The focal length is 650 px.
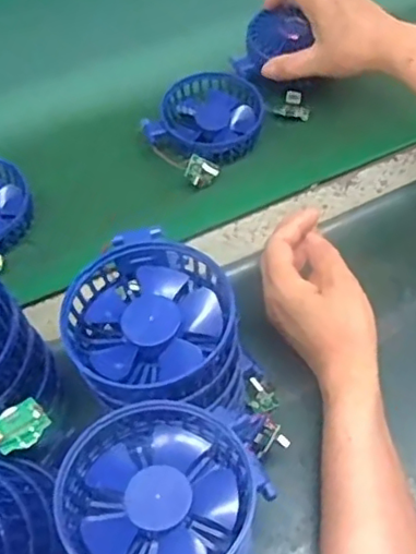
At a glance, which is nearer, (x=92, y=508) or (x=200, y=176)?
(x=92, y=508)

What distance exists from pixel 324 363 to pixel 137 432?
0.150m

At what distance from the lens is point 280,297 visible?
44.6cm

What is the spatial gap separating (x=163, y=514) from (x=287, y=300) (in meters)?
0.187

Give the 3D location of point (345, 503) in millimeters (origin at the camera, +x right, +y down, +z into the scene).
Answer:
(88, 145, 397)

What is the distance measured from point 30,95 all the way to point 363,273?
44.6 cm

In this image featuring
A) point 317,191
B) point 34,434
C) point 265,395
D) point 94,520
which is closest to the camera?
point 94,520

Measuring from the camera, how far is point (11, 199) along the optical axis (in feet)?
1.832

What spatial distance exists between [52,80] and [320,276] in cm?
46.0

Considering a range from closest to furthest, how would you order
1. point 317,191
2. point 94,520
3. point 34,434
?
point 94,520
point 34,434
point 317,191

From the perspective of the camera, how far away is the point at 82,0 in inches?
30.71

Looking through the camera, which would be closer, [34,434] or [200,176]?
[34,434]

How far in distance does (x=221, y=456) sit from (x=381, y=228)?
27.3 cm

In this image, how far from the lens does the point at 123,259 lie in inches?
14.83

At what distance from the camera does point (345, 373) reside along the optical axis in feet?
1.379

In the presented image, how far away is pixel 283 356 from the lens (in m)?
0.476

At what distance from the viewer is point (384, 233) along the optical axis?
0.529m

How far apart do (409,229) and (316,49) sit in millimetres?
174

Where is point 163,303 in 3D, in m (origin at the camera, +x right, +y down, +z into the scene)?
(-0.023, 0.015, 0.356)

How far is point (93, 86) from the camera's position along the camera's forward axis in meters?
0.786

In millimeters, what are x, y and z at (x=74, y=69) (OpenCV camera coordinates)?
(-146, -231, 780)

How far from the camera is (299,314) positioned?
0.436 meters

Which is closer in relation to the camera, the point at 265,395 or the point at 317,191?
the point at 265,395
